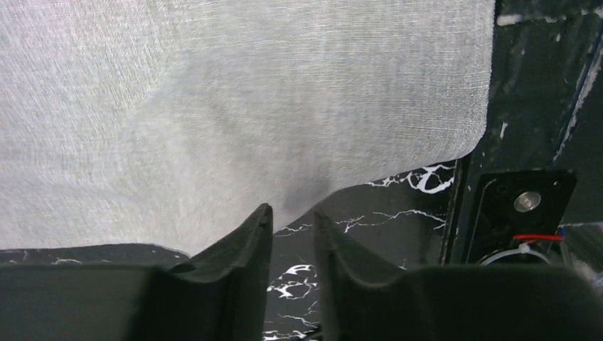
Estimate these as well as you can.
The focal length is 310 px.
> At what distance from the camera does the spot at pixel (464,62) appear?
Options: 19.4 cm | 8.9 cm
19.4 cm
> Can you tell how far the spot at pixel (196,247) is from the camera?
Options: 29.4 cm | 140.6 cm | 64.3 cm | 307.2 cm
29.4 cm
> Using depth, how far is the spot at pixel (165,172) from the spot at pixel (369,279)?
Options: 22.4 cm | 55.2 cm | 35.2 cm | 86.5 cm
22.4 cm
> How far off is the spot at pixel (464,62) from the spot at pixel (161,60)?
Options: 65.1 cm | 29.4 cm | 43.7 cm | 19.8 cm
19.8 cm
> Find the depth of the spot at pixel (369,279).
Options: 6.5 cm | 11.7 cm | 3.6 cm
6.5 cm
